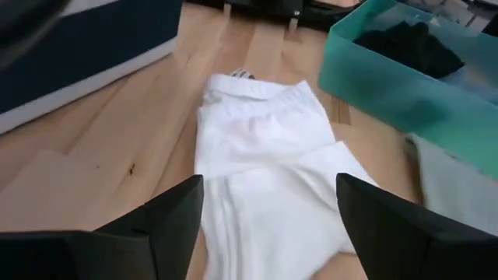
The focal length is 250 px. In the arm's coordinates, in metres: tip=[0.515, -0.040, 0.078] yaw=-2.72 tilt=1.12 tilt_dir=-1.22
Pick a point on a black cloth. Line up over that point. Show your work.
Black cloth: pixel (411, 43)
Where the gripper would land: (249, 249)
Gap right in the picture: about 0.192 m
Gap up in the picture: about 0.237 m
Picture right, in the arm's axes = (cos(yaw), sin(yaw)) = (cos(-2.72), sin(-2.72)) = (-0.912, -0.409)
Picture up, in the arm's axes = (-sin(yaw), cos(yaw)) = (0.409, -0.912)
Move = gap right * picture right + gap up * picture up = 0.192 * (-0.912, -0.409) + 0.237 * (0.409, -0.912) = (-0.078, -0.295) m
Target = tip + move = (0.515, -0.040) + (-0.078, -0.295) = (0.437, -0.335) m
Distance to move = sqrt((-0.078)^2 + (-0.295)^2) = 0.305 m
Lined up to begin with (within 0.02 m)? 0.305 >= 0.02, so no
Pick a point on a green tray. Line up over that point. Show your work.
Green tray: pixel (405, 86)
Where the gripper would land: (249, 249)
Gap right in the picture: about 0.149 m
Gap up in the picture: about 0.151 m
Picture right, in the arm's axes = (cos(yaw), sin(yaw)) = (cos(-2.72), sin(-2.72)) = (-0.912, -0.409)
Picture up, in the arm's axes = (-sin(yaw), cos(yaw)) = (0.409, -0.912)
Move = gap right * picture right + gap up * picture up = 0.149 * (-0.912, -0.409) + 0.151 * (0.409, -0.912) = (-0.074, -0.199) m
Target = tip + move = (0.515, -0.040) + (-0.074, -0.199) = (0.441, -0.239) m
Distance to move = sqrt((-0.074)^2 + (-0.199)^2) = 0.212 m
Lined up to begin with (within 0.02 m)? 0.212 >= 0.02, so no
